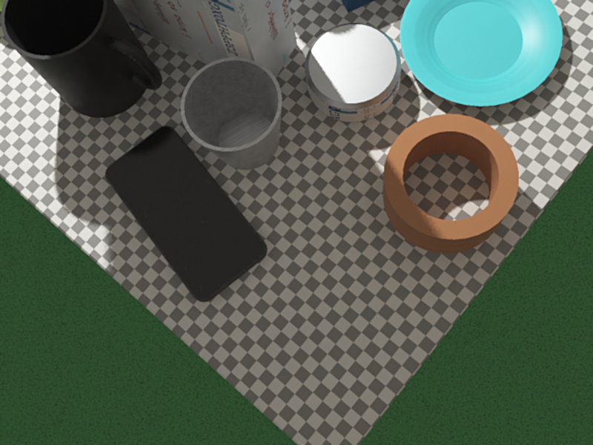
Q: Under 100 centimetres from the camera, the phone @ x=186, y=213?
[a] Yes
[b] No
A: a
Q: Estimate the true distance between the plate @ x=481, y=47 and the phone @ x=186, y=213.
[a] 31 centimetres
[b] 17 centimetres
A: a
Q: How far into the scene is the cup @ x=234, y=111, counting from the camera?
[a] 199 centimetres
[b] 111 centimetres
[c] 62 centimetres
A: c
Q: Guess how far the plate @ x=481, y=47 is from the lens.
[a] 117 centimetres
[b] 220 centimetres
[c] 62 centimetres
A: c
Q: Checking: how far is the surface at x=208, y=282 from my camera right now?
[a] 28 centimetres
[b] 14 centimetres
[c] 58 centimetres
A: c
